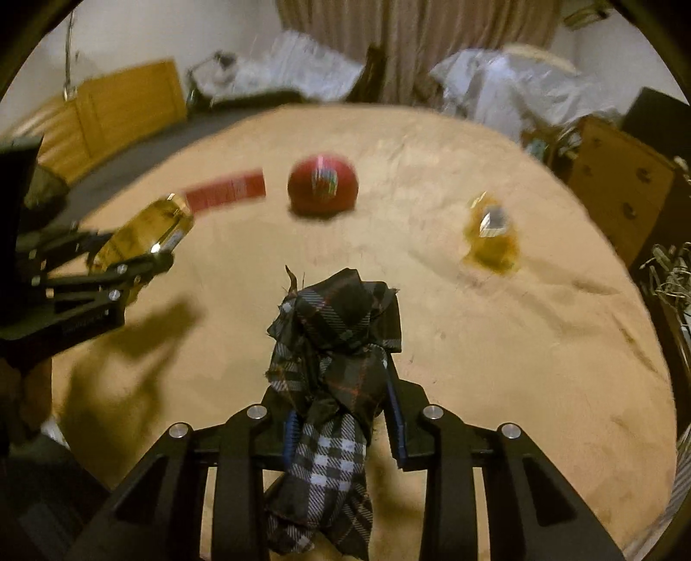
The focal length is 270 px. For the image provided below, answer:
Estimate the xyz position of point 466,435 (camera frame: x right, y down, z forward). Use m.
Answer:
(0.034, 0.041, 0.062)

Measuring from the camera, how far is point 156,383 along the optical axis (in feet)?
0.474

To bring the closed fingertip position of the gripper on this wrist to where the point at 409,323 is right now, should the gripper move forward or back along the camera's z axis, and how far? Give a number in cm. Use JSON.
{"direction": "forward", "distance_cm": 5.2}

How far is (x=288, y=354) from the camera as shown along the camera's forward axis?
89 millimetres

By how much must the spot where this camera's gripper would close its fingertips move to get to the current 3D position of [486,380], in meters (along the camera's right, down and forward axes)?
(0.090, 0.021, 0.018)

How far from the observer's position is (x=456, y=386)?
0.147m

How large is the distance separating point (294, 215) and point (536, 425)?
0.957 feet

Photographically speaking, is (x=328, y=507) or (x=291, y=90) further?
(x=291, y=90)

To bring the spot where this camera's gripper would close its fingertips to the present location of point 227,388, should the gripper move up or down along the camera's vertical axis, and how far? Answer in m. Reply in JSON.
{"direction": "down", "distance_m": 0.025}

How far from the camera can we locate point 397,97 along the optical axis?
5.807ft

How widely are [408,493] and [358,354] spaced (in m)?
0.086

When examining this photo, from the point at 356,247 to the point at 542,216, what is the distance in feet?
1.022

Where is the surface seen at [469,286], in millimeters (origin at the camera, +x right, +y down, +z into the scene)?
(103, -5, 205)

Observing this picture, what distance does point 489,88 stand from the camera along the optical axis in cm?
110.6

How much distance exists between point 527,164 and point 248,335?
2.389ft

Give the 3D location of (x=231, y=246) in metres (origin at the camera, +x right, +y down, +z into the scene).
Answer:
(-0.115, -0.046, 0.243)

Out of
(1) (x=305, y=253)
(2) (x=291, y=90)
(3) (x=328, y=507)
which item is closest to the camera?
(3) (x=328, y=507)

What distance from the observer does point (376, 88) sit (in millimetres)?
1698

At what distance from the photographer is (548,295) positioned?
198 mm

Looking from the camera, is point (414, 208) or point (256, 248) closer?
point (256, 248)

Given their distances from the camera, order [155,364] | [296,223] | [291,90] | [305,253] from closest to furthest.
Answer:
[155,364], [305,253], [296,223], [291,90]

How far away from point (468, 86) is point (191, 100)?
1916mm

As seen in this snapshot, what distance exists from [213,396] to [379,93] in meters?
2.411

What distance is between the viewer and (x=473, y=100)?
1266mm

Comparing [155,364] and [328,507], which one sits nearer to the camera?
[328,507]

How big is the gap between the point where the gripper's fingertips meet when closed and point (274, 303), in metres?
0.090

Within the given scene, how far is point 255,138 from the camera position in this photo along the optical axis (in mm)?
597
